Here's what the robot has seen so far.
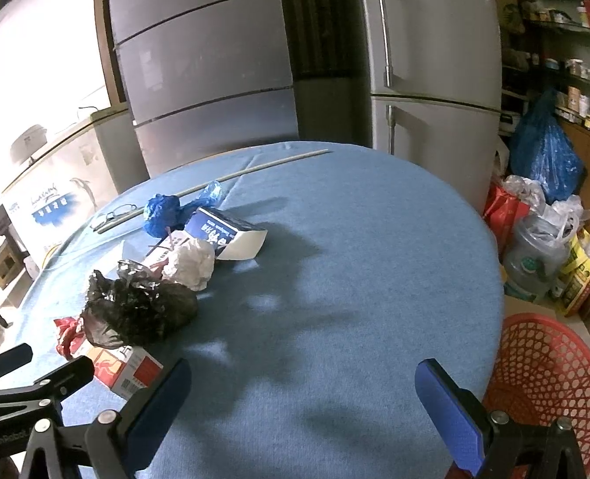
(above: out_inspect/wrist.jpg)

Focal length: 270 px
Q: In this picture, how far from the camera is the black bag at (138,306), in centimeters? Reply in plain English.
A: Maybe 19.3 centimetres.
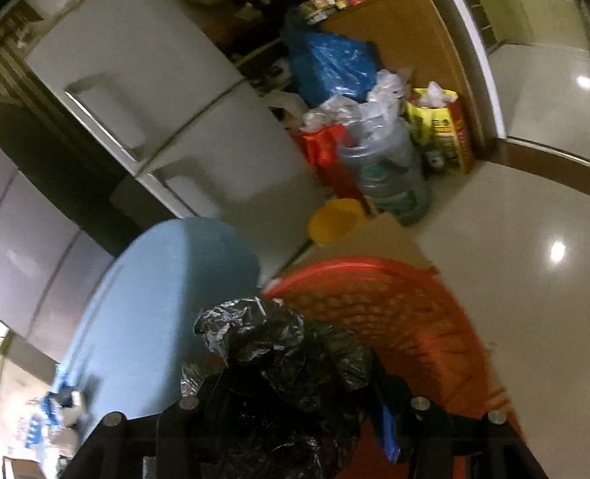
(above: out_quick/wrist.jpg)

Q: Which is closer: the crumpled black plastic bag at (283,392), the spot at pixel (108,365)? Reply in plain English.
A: It looks like the crumpled black plastic bag at (283,392) is nearer.
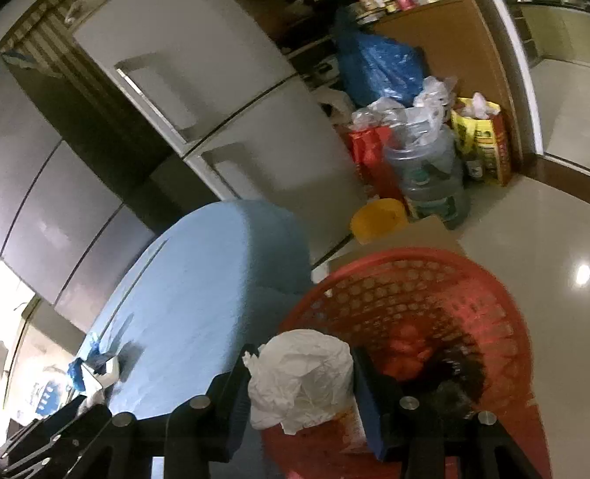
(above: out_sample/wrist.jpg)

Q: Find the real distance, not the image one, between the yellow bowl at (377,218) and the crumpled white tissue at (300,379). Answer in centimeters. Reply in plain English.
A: My estimate is 87.6 centimetres.
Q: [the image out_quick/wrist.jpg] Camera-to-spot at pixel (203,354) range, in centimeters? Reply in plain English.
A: Looks like 23.0 centimetres.
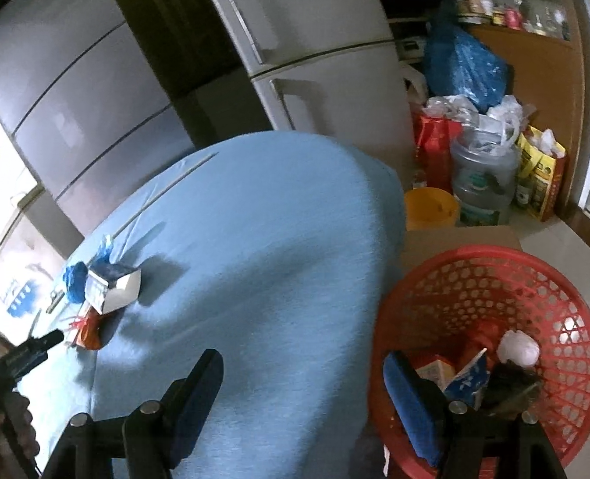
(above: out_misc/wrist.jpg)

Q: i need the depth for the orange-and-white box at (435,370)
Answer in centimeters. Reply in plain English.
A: Close to 22.3 centimetres.
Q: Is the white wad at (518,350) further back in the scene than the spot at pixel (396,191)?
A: no
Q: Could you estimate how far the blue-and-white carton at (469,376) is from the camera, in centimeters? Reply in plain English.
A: The depth is 18.0 centimetres.
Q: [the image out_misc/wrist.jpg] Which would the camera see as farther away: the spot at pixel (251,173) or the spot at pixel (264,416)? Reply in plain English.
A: The spot at pixel (251,173) sits farther back.
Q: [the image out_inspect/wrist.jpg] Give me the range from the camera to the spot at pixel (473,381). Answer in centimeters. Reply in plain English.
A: 15.5 centimetres or so.
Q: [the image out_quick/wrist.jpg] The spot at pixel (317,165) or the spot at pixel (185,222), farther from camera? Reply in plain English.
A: Probably the spot at pixel (317,165).
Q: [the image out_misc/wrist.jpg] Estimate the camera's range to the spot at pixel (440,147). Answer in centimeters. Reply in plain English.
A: Approximately 86.4 centimetres.
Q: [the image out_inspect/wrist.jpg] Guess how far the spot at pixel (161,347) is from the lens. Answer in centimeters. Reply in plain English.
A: It's roughly 22.6 centimetres from the lens.
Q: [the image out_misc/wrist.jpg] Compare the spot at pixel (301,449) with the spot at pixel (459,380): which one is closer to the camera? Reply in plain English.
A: The spot at pixel (301,449), I think.
